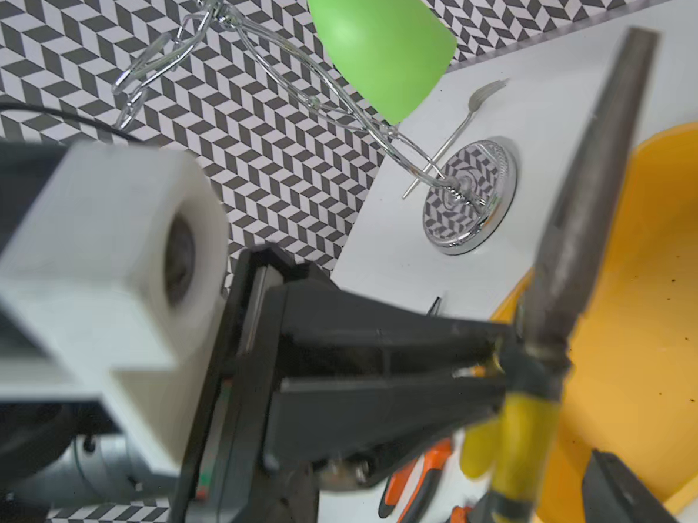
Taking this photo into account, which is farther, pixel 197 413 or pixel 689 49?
pixel 689 49

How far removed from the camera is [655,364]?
251 millimetres

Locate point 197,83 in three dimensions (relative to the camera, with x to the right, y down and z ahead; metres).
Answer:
(-0.233, -0.265, 0.659)

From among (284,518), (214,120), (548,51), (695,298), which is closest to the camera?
(284,518)

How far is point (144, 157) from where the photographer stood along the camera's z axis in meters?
0.085

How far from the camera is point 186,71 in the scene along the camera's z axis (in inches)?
25.49

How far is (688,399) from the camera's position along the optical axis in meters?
0.228

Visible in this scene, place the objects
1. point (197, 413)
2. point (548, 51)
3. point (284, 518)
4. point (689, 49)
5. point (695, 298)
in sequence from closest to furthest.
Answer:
point (284, 518), point (197, 413), point (695, 298), point (689, 49), point (548, 51)

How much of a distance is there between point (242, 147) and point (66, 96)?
0.231 metres

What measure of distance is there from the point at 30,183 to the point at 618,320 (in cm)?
33.7

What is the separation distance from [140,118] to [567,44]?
2.007 ft

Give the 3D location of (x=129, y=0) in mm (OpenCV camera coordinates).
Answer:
(-302, -344, 595)

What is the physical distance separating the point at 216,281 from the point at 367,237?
1.880 feet

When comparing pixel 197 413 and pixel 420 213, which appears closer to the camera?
pixel 197 413

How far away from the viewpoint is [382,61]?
0.270 m

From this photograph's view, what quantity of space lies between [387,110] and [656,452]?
0.284 metres

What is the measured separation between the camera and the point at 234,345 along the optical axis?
137 millimetres

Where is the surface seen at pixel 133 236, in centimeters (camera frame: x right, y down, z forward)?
(-3.6, -0.4, 7.4)

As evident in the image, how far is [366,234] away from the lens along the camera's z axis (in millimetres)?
670

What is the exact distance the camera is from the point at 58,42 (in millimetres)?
578

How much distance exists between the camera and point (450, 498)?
347mm

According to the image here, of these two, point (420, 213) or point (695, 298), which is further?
point (420, 213)
